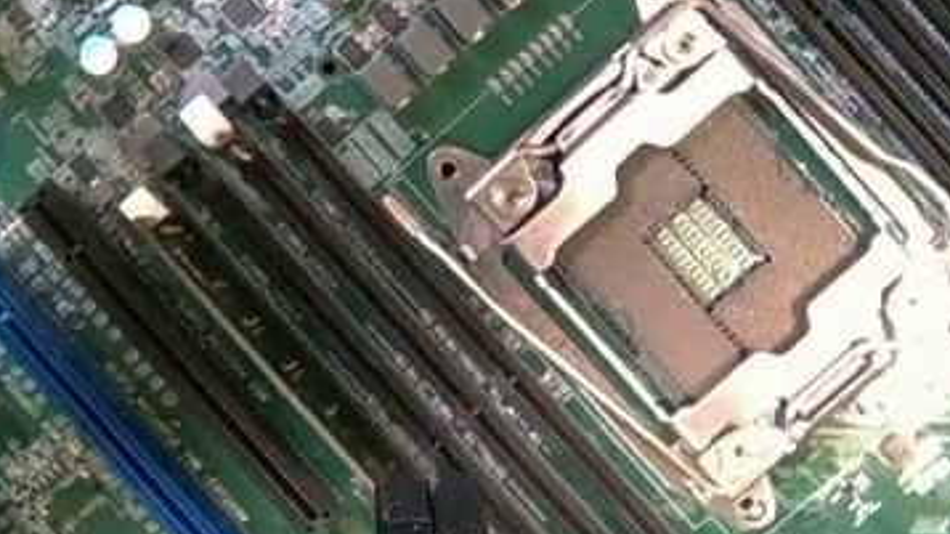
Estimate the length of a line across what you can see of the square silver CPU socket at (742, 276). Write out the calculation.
True size ≈ 8.3 cm
Opposite edges: (567, 99), (858, 393)
Size in pixels = √((858 - 567)² + (393 - 99)²) = 414 px
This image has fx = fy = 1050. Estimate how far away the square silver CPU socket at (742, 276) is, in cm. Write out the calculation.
Distance from the camera = focal length · true size / size in pixels = 1050 · 8.3 / 414 = 21.1 cm
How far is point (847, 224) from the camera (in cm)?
21.0
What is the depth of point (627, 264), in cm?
21.2
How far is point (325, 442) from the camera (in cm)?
21.8
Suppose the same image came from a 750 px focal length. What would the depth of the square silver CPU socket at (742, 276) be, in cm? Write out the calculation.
Distance from the camera = focal length · true size / size in pixels = 750 · 8.3 / 414 = 15.0 cm
